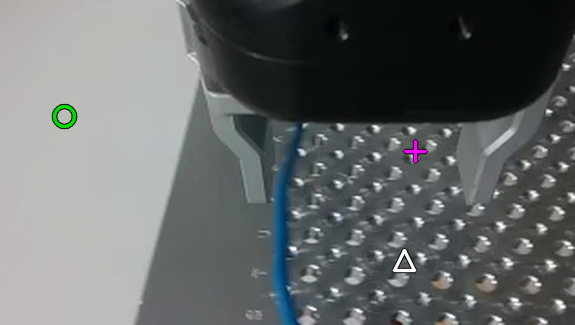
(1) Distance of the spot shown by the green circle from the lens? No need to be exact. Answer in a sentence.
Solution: The spot shown by the green circle has a depth from the camera of 323 millimeters.
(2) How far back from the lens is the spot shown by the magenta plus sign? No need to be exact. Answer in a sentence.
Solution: In camera coordinates, the spot shown by the magenta plus sign has a depth of 295 millimeters.
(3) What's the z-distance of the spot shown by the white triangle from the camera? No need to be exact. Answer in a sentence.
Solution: The spot shown by the white triangle has a depth from the camera of 254 millimeters.
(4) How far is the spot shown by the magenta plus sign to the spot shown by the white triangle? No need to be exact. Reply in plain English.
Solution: Straight-line distance, the spot shown by the magenta plus sign to the spot shown by the white triangle: 67 millimeters.
